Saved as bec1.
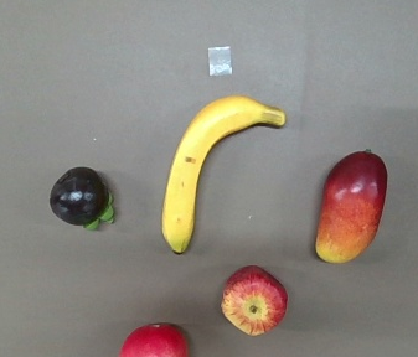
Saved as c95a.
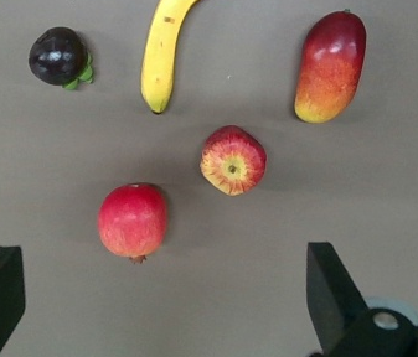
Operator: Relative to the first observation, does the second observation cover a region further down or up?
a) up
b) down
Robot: b) down
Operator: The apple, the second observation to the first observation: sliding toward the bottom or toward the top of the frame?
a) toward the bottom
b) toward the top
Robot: a) toward the bottom
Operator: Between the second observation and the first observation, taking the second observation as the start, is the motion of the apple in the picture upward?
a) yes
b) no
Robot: b) no
